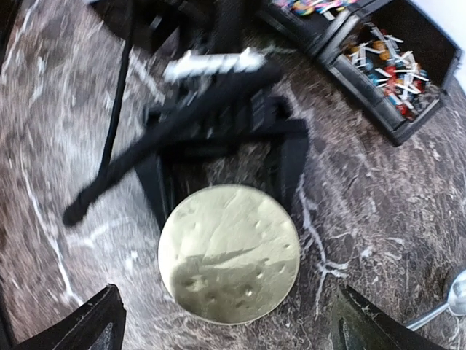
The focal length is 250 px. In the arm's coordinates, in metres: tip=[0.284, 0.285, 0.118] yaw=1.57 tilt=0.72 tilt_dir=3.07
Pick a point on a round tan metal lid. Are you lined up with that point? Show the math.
Round tan metal lid: at (228, 246)
Where the gripper would land if lowered straight down: (222, 285)
Error right in the picture ~ 0.004 m
Error up in the picture ~ 0.023 m
Picture right, in the arm's axes = (cos(yaw), sin(yaw)) = (cos(1.57), sin(1.57)) = (0.001, 1.000)
Picture up, in the arm's axes = (-sin(yaw), cos(yaw)) = (-1.000, 0.001)
Move = error right * picture right + error up * picture up = 0.004 * (0.001, 1.000) + 0.023 * (-1.000, 0.001) = (-0.023, 0.004) m
Target = tip + move = (0.284, 0.285) + (-0.023, 0.004) = (0.261, 0.289) m
Distance to move = sqrt((-0.023)**2 + 0.004**2) = 0.023 m
Lined up (within 0.02 m)? 0.023 >= 0.02, so no
